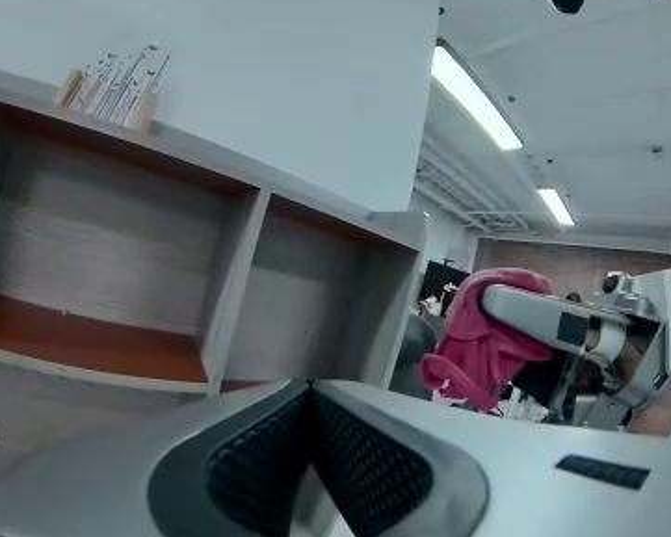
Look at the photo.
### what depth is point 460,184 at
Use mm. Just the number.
3872

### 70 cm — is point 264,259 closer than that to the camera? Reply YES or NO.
YES.

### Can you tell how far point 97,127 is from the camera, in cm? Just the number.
17.1

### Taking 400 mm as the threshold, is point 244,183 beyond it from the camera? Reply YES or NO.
NO.

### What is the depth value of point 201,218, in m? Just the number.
0.352

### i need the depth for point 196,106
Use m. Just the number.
0.323

